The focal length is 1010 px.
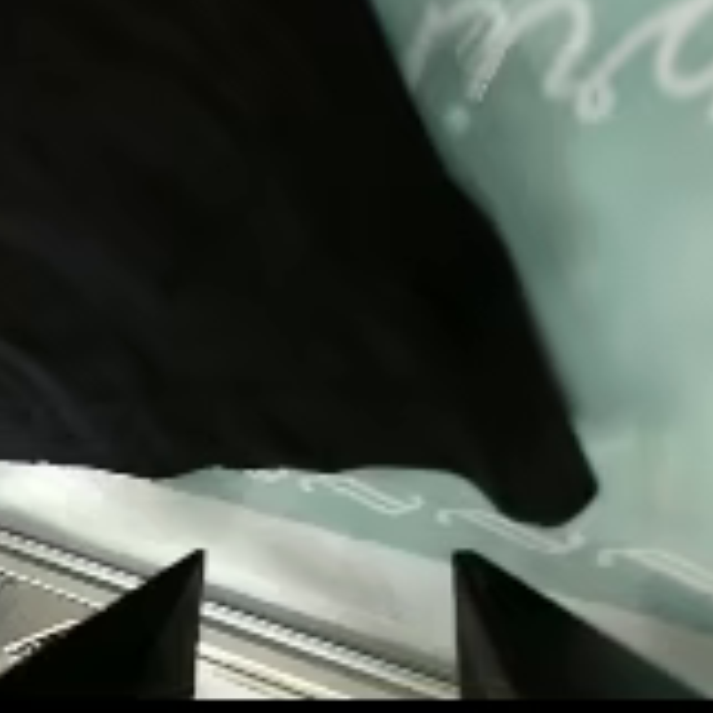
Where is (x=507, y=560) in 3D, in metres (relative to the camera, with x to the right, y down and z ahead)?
(0.039, 0.053, 0.266)

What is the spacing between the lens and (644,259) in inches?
6.70

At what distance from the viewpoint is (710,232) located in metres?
0.161

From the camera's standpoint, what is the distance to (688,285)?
0.559 ft

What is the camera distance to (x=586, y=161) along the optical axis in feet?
0.529

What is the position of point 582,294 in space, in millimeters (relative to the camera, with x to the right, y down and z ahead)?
(40, -11, 182)

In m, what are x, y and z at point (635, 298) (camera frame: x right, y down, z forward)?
(0.048, -0.010, 0.177)

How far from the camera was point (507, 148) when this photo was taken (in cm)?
16.6

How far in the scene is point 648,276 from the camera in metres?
0.172

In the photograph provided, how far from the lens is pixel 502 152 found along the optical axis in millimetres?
167

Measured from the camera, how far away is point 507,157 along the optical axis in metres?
0.167

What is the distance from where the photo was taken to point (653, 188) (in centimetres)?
16.0
